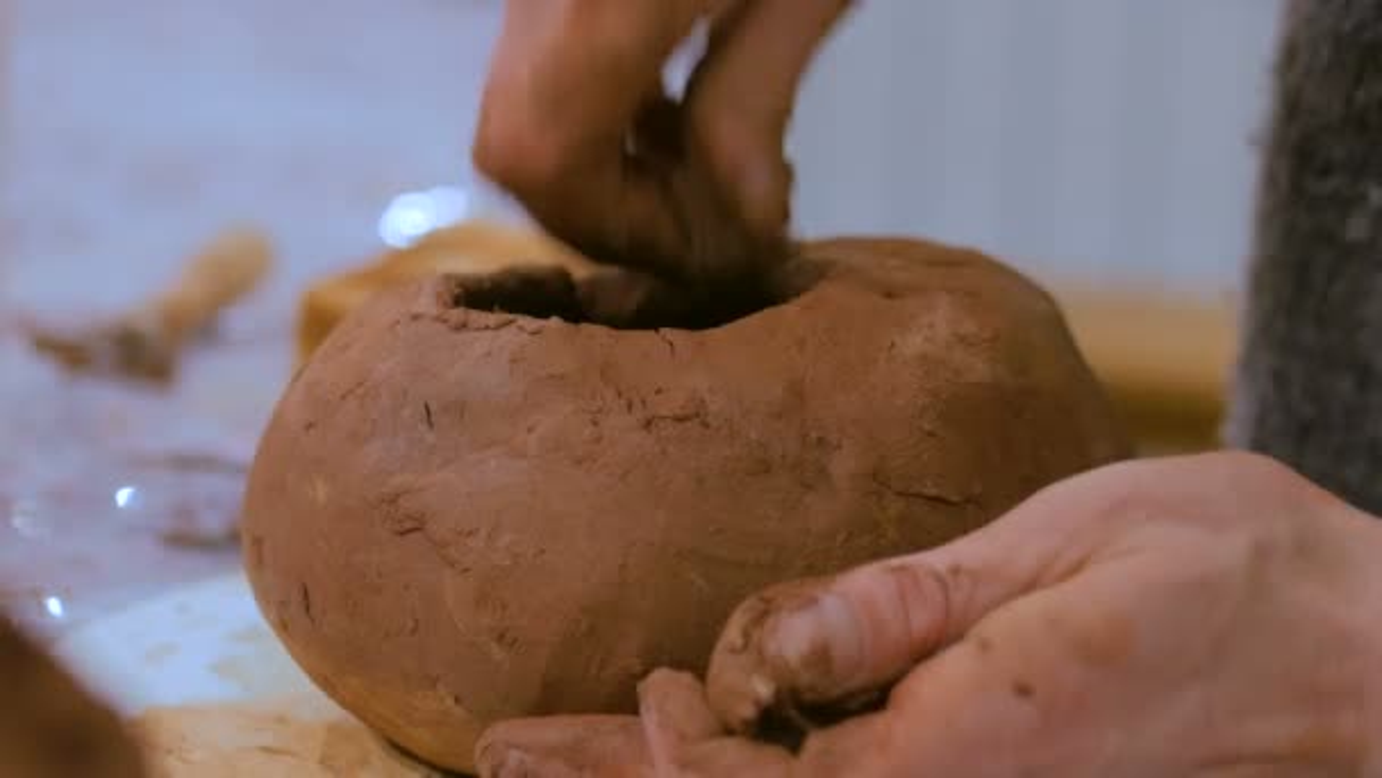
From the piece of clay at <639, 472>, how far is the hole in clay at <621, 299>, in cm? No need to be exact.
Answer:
10cm
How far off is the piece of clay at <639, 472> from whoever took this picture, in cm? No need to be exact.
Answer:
53cm
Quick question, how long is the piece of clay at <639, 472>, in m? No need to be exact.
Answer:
0.18m
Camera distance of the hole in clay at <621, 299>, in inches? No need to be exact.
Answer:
25in
